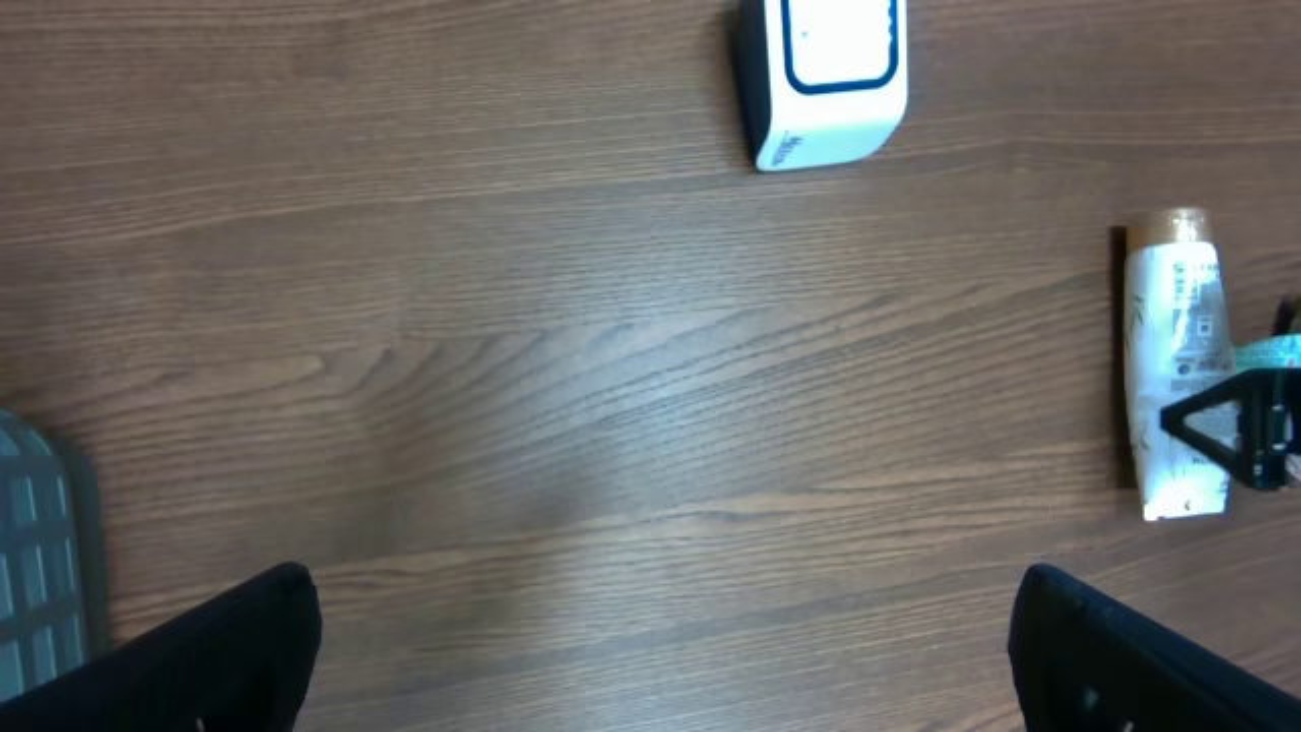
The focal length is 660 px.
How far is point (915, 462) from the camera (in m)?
0.442
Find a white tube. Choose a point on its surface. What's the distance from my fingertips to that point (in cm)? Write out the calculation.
Where the fingertips would meet: pixel (647, 601), depth ≈ 9.5 cm
White tube: pixel (1175, 314), depth ≈ 44.0 cm
Forward = object depth - fingertip depth = 44.0 - 9.5 = 34.5 cm
Right of the fingertips ≈ 35.2 cm
Down from the fingertips ≈ -7.0 cm
Straight-line distance = sqrt(forward^2 + right^2 + down^2) = sqrt(34.5^2 + 35.2^2 + (-7.0)^2) = 49.8 cm
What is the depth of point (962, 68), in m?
0.474
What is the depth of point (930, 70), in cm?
47.0
